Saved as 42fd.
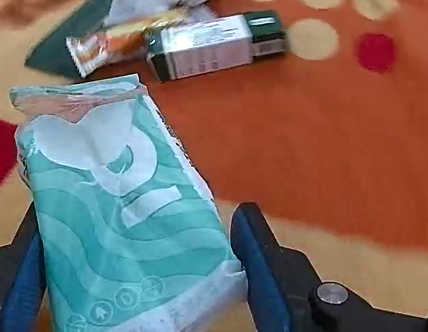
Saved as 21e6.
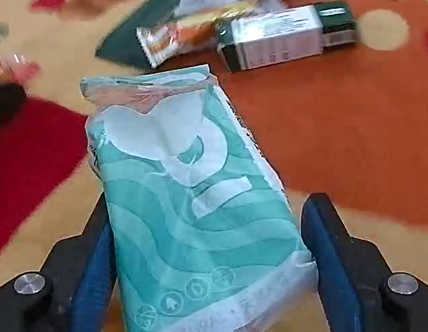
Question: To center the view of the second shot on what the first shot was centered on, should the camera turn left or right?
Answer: right

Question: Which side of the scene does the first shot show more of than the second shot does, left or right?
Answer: right

